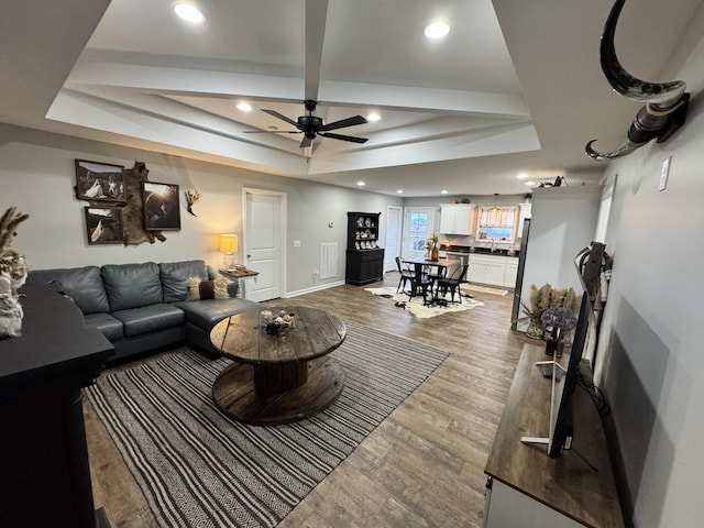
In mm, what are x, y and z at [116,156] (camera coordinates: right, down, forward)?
(-2891, -1314, 3539)

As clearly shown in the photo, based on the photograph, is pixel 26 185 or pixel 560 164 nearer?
pixel 26 185

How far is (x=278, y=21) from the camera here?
178 cm

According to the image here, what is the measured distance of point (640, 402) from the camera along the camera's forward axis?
3.73 ft

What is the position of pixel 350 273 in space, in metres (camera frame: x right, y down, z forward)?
(-0.04, 0.23, 7.16)

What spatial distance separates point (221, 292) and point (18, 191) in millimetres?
2199

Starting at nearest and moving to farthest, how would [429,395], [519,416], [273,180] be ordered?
[519,416]
[429,395]
[273,180]

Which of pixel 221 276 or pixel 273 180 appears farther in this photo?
pixel 273 180

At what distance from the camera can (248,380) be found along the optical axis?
268cm

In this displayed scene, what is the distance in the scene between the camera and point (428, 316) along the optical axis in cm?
488

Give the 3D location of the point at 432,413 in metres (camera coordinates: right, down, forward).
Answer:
(0.68, 1.25, 2.42)

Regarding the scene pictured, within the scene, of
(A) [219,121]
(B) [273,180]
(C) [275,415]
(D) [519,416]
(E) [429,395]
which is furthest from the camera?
(B) [273,180]

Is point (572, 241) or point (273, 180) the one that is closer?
point (572, 241)

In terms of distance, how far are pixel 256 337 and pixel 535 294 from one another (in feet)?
12.1

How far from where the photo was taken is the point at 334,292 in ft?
20.9

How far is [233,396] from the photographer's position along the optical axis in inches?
96.5

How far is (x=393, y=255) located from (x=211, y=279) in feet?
20.7

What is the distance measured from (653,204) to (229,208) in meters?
4.86

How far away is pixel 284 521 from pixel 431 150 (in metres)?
3.82

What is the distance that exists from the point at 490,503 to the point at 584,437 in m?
0.58

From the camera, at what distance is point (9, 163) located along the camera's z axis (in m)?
2.89

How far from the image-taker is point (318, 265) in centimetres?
649

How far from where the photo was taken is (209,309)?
3.32 meters
